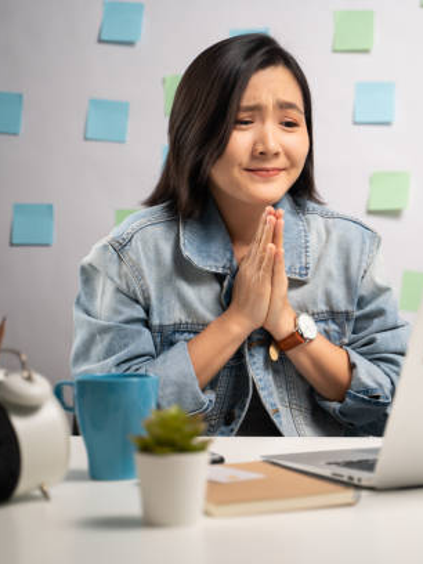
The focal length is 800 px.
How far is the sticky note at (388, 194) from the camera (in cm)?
207.2
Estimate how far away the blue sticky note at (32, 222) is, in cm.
199.5
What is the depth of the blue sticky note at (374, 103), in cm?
206.8
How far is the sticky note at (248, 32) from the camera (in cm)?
204.1
